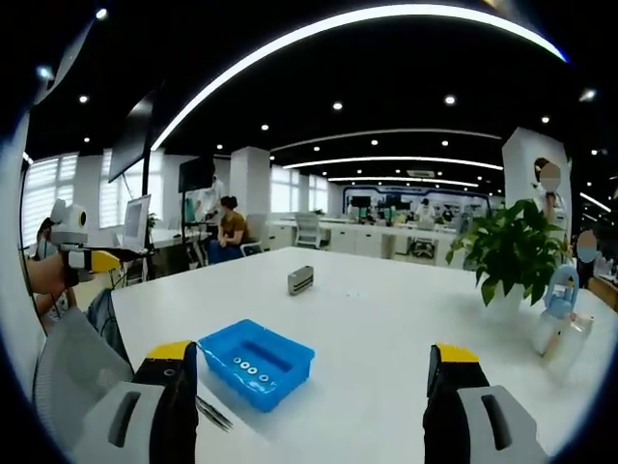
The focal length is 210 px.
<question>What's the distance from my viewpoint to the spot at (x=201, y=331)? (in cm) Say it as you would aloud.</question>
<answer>thirty-nine centimetres</answer>
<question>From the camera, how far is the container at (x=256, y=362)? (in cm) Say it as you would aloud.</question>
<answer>thirty-one centimetres</answer>
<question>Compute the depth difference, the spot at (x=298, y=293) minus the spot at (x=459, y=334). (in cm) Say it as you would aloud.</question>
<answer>twenty-eight centimetres</answer>
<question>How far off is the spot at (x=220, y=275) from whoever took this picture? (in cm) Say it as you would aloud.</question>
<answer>seventy-seven centimetres</answer>
